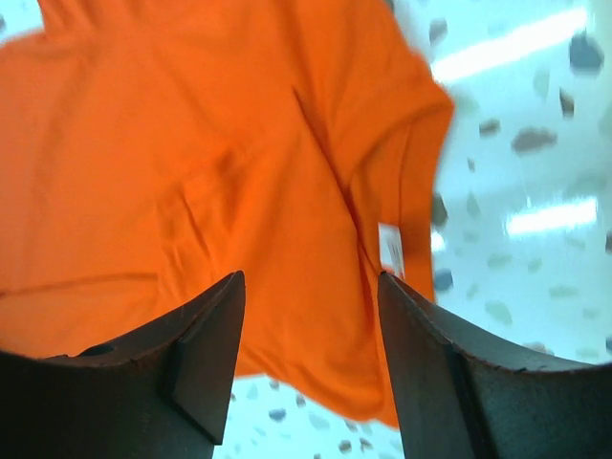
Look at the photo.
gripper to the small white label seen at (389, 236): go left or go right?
right
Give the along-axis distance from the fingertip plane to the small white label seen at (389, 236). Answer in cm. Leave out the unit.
6.3
